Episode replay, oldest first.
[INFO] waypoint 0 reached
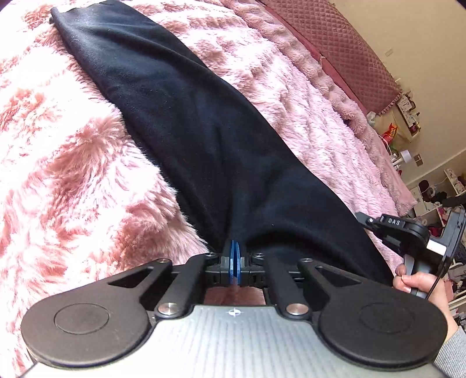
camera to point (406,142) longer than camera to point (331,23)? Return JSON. {"value": true}
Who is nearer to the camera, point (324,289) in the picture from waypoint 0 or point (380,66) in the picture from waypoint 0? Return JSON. {"value": "point (324,289) in the picture from waypoint 0"}
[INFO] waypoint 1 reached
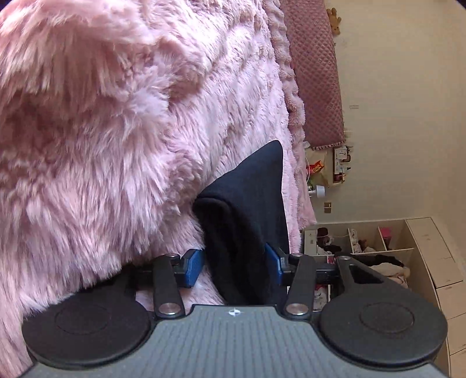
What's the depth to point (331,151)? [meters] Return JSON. {"value_m": 2.02}
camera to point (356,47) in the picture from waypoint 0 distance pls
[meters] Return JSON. {"value_m": 1.33}
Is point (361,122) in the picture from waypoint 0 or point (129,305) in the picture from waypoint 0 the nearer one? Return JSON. {"value": "point (129,305) in the picture from waypoint 0"}
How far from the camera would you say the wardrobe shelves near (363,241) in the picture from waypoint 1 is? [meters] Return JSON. {"value_m": 2.66}
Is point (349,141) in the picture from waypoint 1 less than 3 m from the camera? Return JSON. {"value": true}
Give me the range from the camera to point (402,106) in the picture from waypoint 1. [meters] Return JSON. {"value_m": 1.72}
